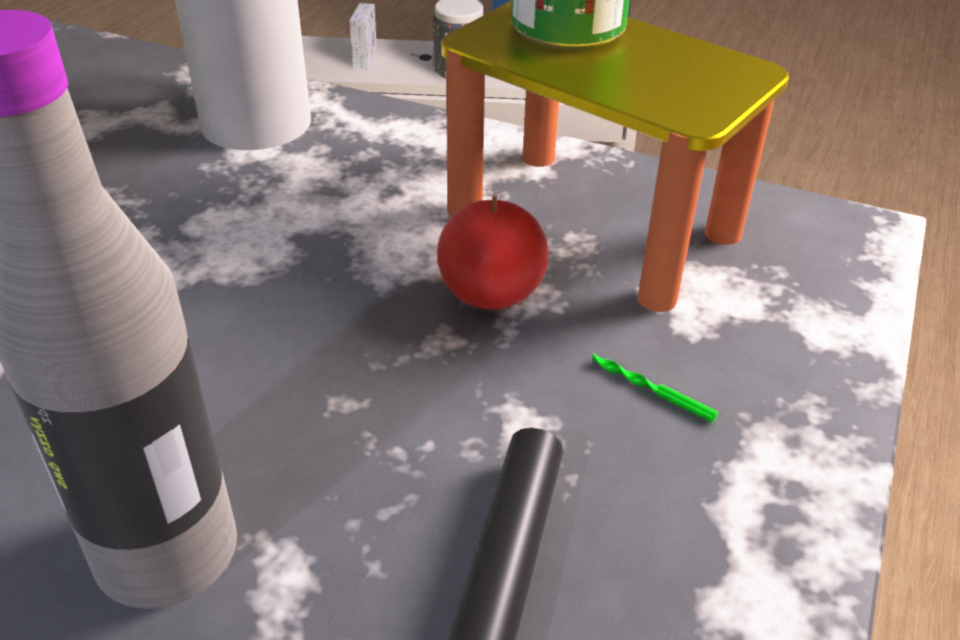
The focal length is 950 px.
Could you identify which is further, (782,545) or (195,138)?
(195,138)

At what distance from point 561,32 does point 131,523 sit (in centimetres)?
33.1

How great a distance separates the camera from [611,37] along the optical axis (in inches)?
20.68

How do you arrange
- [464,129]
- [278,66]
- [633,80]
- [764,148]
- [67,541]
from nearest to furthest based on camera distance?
1. [67,541]
2. [633,80]
3. [464,129]
4. [278,66]
5. [764,148]

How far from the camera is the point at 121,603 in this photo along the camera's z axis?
38.7cm

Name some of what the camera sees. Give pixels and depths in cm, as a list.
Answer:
- bottle (100,349): 29.7 cm

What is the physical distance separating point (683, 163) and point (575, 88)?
2.78 inches

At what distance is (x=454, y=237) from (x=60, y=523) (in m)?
0.231

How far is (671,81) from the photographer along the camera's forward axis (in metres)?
0.499

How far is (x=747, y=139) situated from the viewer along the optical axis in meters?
0.530

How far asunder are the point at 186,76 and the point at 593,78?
0.371 meters

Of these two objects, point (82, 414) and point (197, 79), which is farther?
point (197, 79)

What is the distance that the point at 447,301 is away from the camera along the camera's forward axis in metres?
0.534

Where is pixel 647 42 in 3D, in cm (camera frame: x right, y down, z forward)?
(9.4, -15.5, 53.4)

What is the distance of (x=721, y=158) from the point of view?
550mm

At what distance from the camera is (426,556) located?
16.00 inches

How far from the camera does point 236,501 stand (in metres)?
0.427

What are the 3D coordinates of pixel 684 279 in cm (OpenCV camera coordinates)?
(11.8, -2.3, 55.2)
